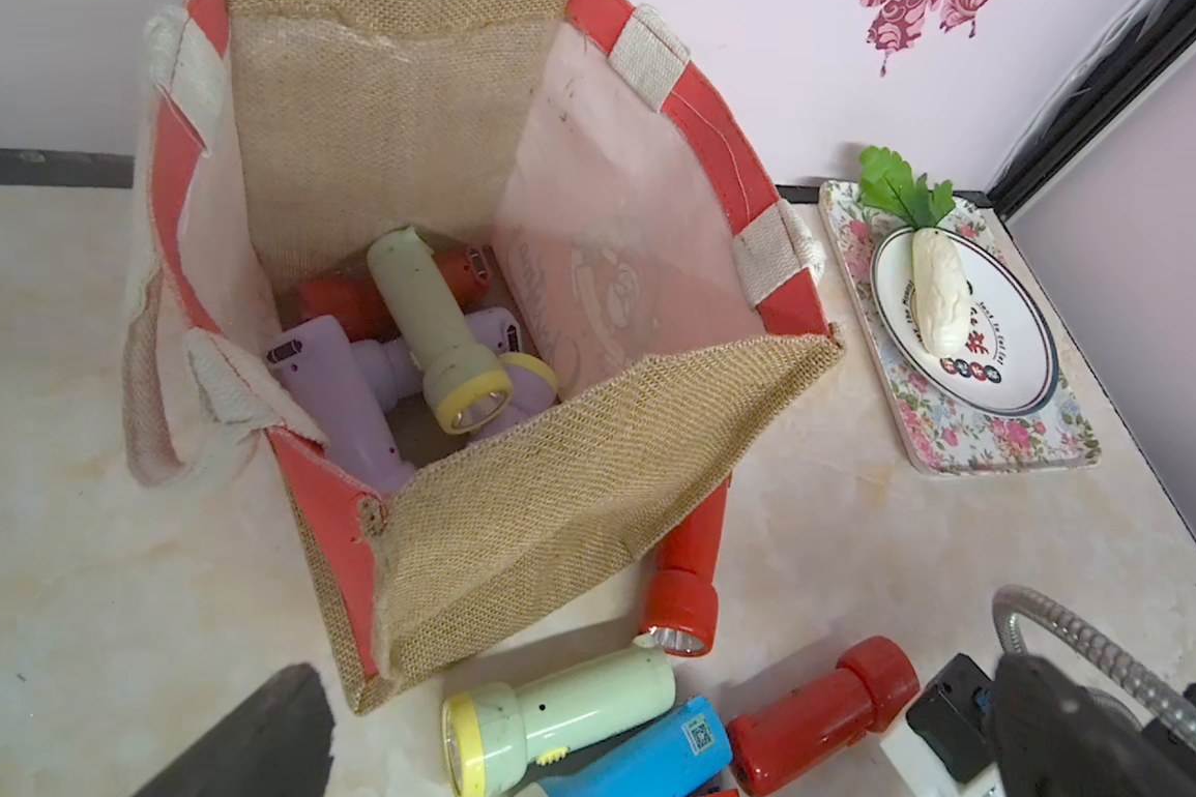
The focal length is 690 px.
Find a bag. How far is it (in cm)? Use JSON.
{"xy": [484, 106], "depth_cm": 38.5}
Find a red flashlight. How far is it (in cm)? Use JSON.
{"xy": [781, 740], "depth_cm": 38.6}
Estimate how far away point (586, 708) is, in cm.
35.8
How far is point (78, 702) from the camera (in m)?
0.32
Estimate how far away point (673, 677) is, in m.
0.39
